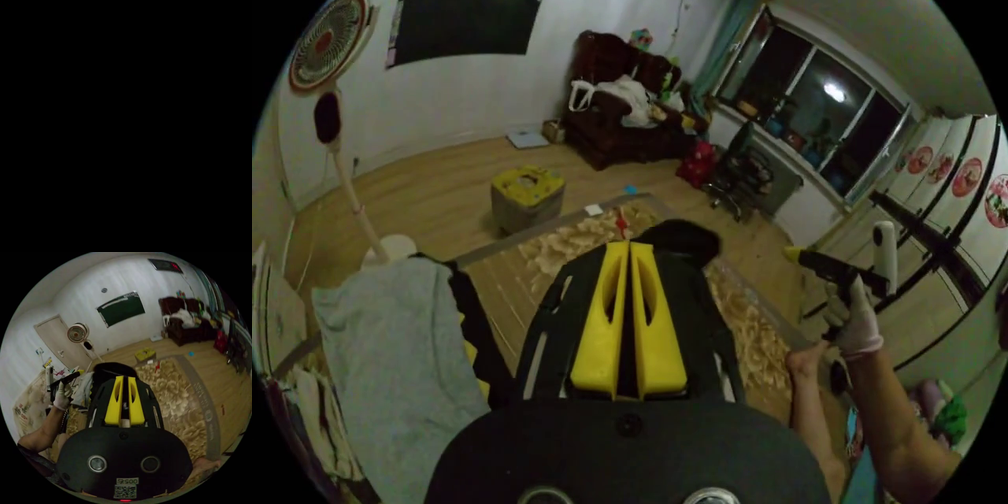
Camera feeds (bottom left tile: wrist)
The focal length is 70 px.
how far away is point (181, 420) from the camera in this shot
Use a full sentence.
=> From the viewpoint of this photo, point (181, 420) is 0.34 metres away.
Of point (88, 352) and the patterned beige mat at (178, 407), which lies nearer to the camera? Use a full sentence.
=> Of point (88, 352) and the patterned beige mat at (178, 407), the lower depth value goes to the patterned beige mat at (178, 407).
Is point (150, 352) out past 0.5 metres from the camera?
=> Yes.
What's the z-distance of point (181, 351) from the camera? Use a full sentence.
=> The image puts point (181, 351) at a depth of 1.23 metres.
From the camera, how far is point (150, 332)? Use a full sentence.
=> Point (150, 332) has a depth from the camera of 1.94 metres.
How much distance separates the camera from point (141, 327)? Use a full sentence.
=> Seen from the camera, point (141, 327) lies at a depth of 1.84 metres.
